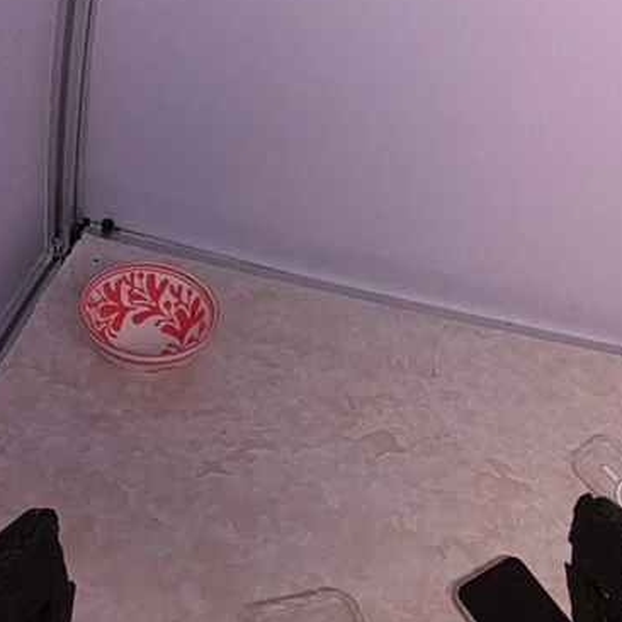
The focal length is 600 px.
The distance from the fingertips to the phone at pixel (505, 604) is 38cm.
